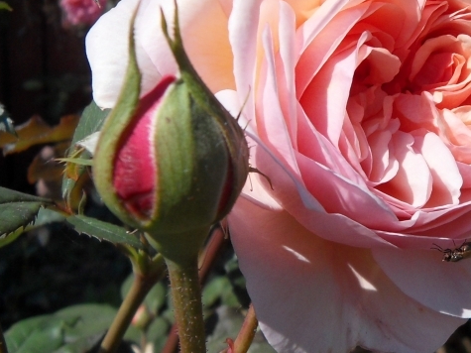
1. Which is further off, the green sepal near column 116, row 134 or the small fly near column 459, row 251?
The small fly.
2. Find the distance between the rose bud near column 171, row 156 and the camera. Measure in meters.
0.12 m.
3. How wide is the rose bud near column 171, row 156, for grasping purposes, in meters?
0.02 m.
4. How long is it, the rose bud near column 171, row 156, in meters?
0.03 m.
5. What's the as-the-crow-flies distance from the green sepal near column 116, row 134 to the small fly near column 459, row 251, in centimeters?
7 cm.
